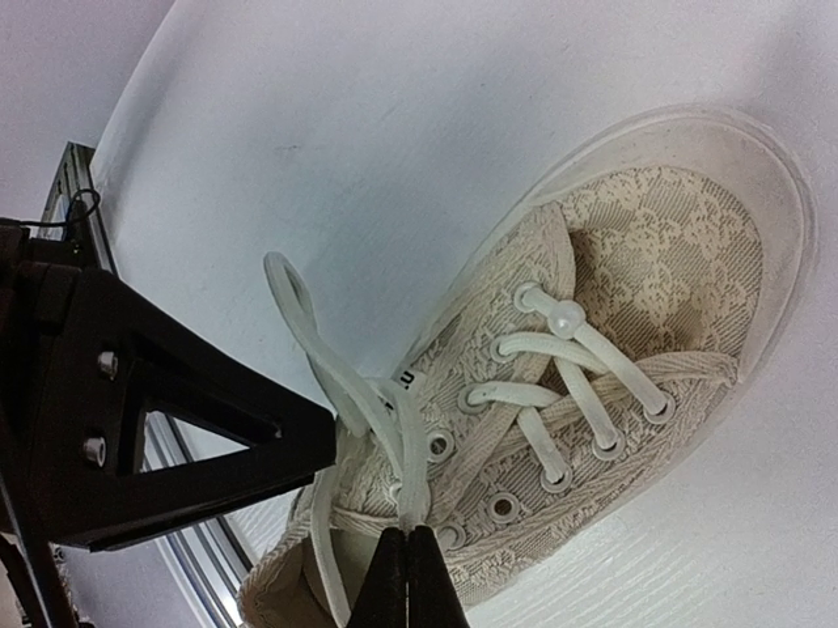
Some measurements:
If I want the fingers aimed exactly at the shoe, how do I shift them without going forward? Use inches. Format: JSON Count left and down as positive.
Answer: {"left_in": -1.3, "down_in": -0.4}
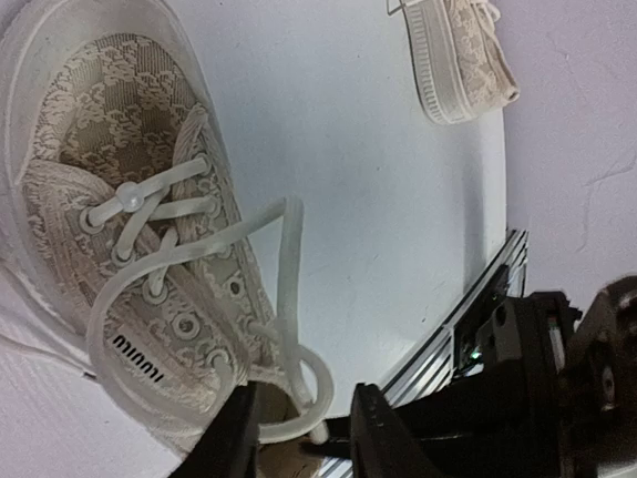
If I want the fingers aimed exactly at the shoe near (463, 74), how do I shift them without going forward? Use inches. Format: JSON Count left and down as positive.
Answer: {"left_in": -5.3, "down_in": -2.5}
